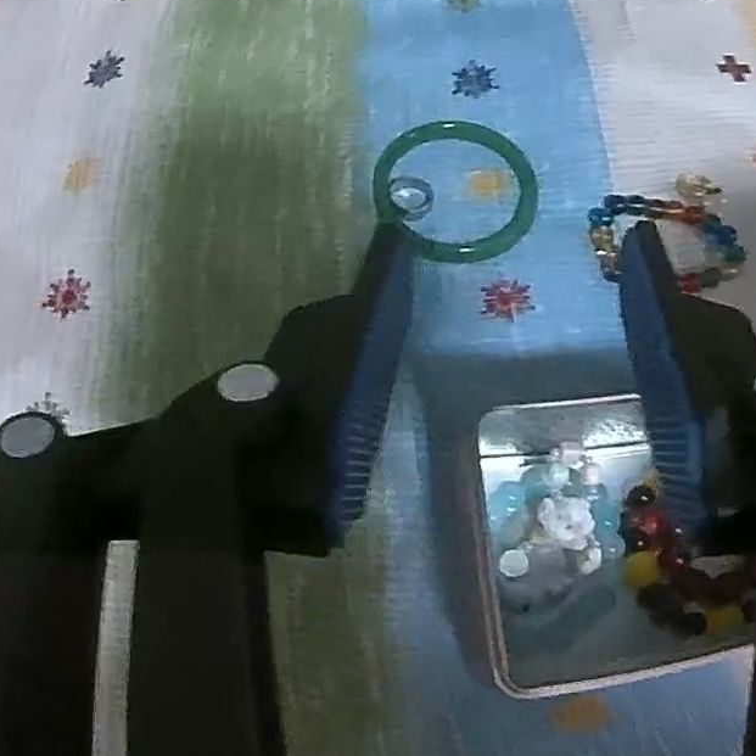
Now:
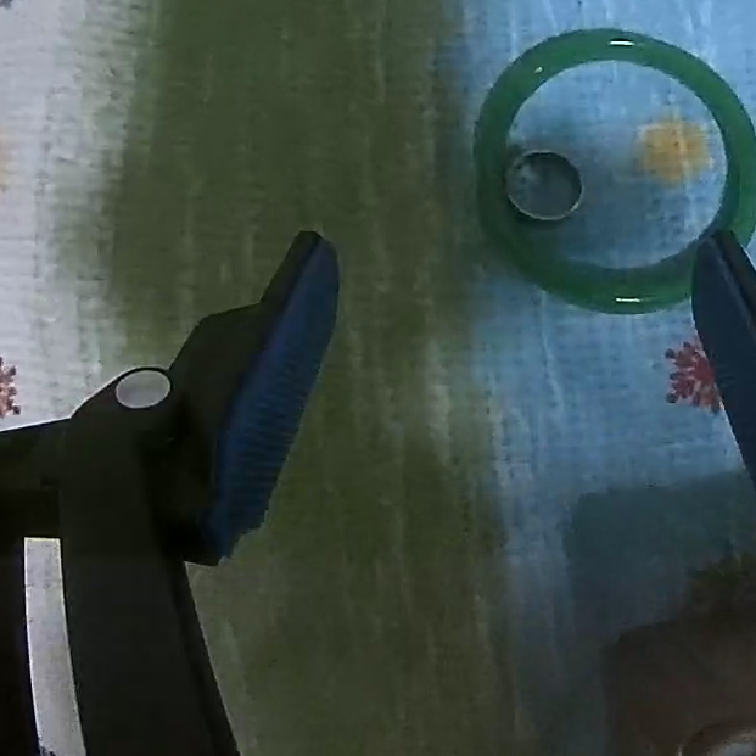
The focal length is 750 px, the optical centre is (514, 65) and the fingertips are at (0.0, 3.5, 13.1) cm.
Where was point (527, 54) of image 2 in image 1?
[405, 133]
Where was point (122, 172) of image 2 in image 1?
[169, 178]
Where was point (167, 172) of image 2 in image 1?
[196, 180]
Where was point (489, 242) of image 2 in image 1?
[379, 225]
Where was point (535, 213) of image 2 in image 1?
[405, 212]
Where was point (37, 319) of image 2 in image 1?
[108, 259]
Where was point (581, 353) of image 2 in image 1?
[429, 285]
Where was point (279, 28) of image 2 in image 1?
[265, 114]
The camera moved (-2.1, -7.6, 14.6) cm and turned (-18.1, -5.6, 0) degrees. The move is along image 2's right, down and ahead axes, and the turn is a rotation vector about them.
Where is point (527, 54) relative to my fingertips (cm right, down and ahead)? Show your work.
Match in image 1: (405, 133)
Lens distortion: small
With the camera's turn undone = (405, 133) rotated by (18.1, 5.6, 0) degrees = (478, -107)
Parallax in y = -107 − 54 = -161 px
Pixels from centre = -107 − 65 = -172 px
Depth = (focal length × move down − pixels from centre × move ahead) / parallax = (750 × (-7.6) − (-172) × 14.6) / (-161) = (-5700 − (-2511.2)) / (-161) = -3188.8 / (-161) = 19.8 cm
Right of the camera = (x − centre x) × depth / focal length = (527 − 514) × 19.8 / 750 = 0.3 cm
Down from the camera = (y − centre y) × depth / focal length = (54 − 65) × 19.8 / 750 = -0.3 cm
From the fingertips = (right, down, depth) − fingertips = (0.3, -0.3, 19.8) − (0.0, 3.5, 13.1) = (0.3, -3.8, 6.7) cm
Between the fingers? no
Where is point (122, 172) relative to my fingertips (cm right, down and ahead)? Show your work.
Match in image 1: (169, 178)
Lens distortion: noticeable, but triangulation still works here
With the camera's turn undone = (169, 178) rotated by (18.1, 5.6, 0) degrees = (254, -61)
Parallax in y = -61 − 172 = -233 px
Pixels from centre = -61 − 65 = -126 px
Depth = (focal length × move down − pixels from centre × move ahead) / parallax = (750 × (-7.6) − (-126) × 14.6) / (-233) = (-5700 − (-1839.6)) / (-233) = -3860.4 / (-233) = 16.6 cm
Right of the camera ≈ -9.7 cm
Down from the camera ≈ 2.6 cm
From the fingertips = (right, down, depth) − fingertips = (-9.7, 2.6, 16.6) − (0.0, 3.5, 13.1) = (-9.7, -0.9, 3.5) cm
Between the fingers? no
